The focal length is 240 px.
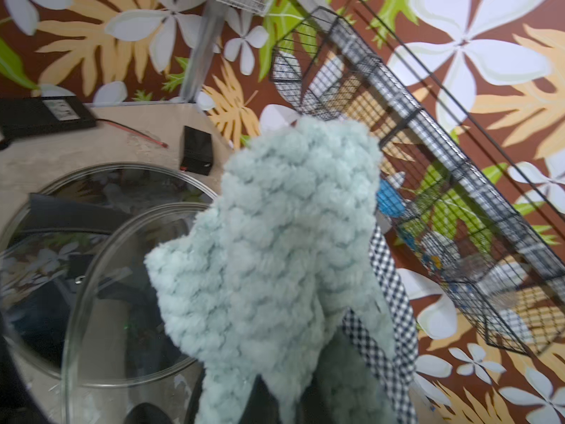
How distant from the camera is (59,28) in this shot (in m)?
0.430

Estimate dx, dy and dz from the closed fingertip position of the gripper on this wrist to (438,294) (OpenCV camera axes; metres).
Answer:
(0.352, 0.123, 0.442)

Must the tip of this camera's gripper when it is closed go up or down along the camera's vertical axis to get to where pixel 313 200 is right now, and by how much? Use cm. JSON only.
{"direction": "up", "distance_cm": 5.4}

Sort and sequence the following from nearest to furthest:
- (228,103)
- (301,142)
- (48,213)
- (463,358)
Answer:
(301,142) < (48,213) < (463,358) < (228,103)

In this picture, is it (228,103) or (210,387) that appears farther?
(228,103)

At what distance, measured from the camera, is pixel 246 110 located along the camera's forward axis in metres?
0.665

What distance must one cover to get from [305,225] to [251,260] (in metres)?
0.018

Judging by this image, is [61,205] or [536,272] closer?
[61,205]

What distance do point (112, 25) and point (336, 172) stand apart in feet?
2.112

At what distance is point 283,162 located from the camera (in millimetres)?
67

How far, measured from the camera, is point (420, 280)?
551mm

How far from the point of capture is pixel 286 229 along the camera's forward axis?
67mm

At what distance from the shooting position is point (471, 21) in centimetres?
36.1

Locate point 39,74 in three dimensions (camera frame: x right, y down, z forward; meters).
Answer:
(-0.471, -0.249, 0.463)

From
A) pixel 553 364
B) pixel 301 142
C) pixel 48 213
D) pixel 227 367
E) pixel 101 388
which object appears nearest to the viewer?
pixel 301 142

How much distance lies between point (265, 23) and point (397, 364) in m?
0.659

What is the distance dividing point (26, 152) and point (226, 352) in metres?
0.540

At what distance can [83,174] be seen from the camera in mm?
354

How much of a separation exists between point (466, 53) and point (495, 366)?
598mm

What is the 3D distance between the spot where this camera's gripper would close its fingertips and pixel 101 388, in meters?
0.274

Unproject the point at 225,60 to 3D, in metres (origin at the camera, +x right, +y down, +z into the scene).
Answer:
(-0.155, -0.386, 0.647)

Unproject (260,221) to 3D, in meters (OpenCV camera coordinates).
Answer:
(-0.006, 0.002, 0.066)

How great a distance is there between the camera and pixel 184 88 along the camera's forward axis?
72.4 cm

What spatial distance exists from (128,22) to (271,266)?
2.158 ft

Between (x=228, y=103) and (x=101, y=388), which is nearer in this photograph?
(x=101, y=388)

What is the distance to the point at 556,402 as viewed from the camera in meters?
0.477

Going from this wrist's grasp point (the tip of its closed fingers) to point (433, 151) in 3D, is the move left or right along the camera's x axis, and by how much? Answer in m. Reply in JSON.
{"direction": "right", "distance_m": 0.266}
